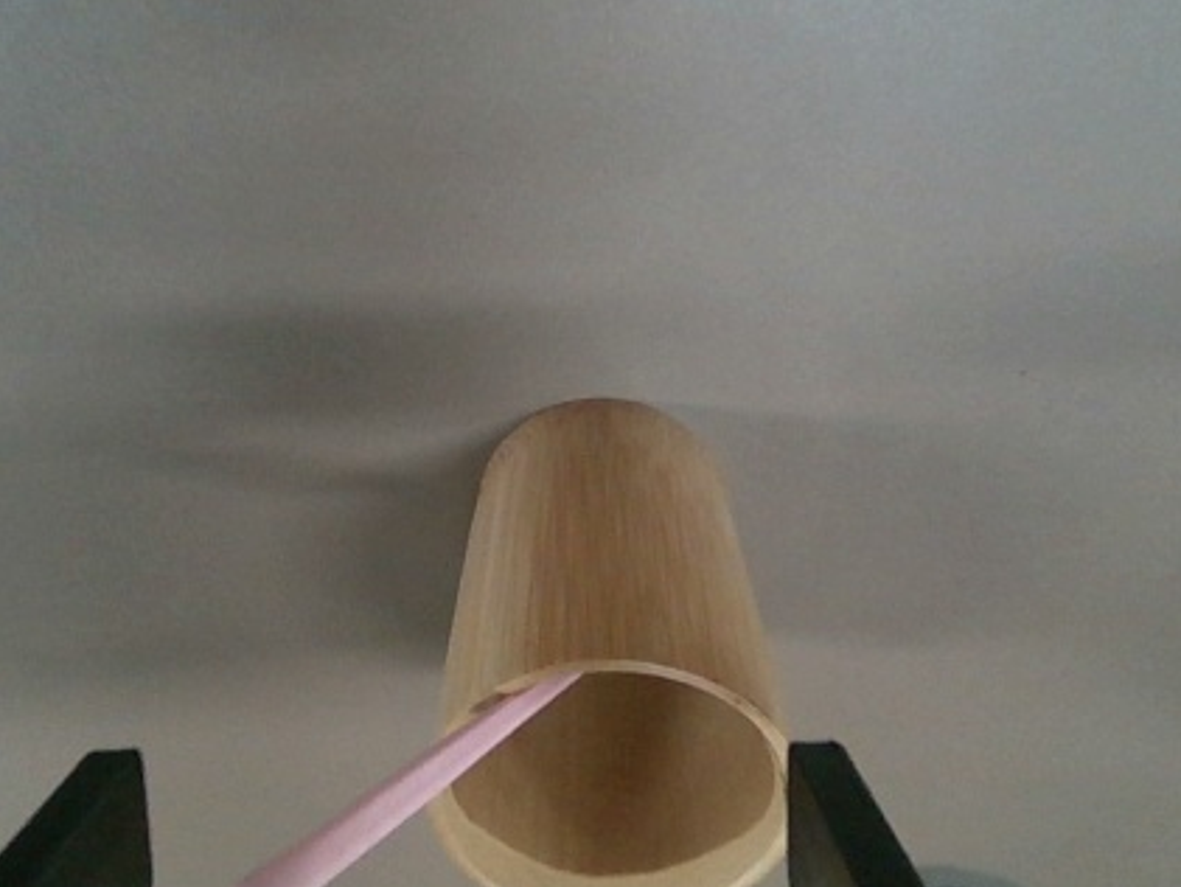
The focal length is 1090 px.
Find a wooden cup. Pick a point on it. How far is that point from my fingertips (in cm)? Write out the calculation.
Where the fingertips would meet: at (471, 756), depth ≈ 16.4 cm
Wooden cup: at (570, 523), depth ≈ 27.1 cm
Ahead = object depth - fingertip depth = 27.1 - 16.4 = 10.7 cm
Right of the fingertips ≈ 1.8 cm
Down from the fingertips ≈ -1.9 cm
Total distance = √(ahead² + right² + down²) = √(10.7² + 1.8² + (-1.9)²) = 11.0 cm
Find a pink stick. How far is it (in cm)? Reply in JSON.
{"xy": [284, 882], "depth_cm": 15.3}
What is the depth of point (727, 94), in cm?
29.6
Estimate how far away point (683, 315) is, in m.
0.32
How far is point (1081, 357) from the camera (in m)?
0.32
